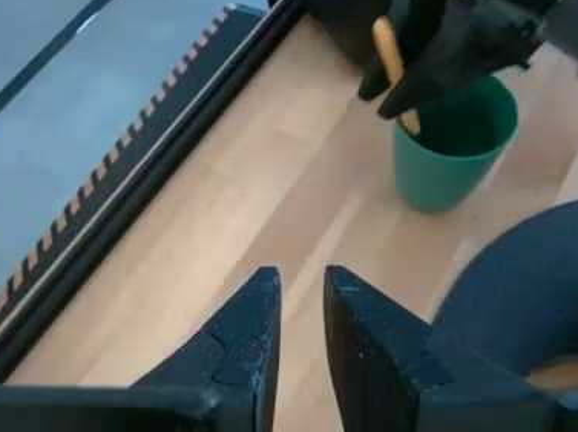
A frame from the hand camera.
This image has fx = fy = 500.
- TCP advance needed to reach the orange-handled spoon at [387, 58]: 19 cm
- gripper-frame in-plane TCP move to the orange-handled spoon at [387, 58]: 6 cm to the right, 3 cm up
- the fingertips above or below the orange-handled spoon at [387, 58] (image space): below
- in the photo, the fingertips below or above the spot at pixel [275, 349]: above
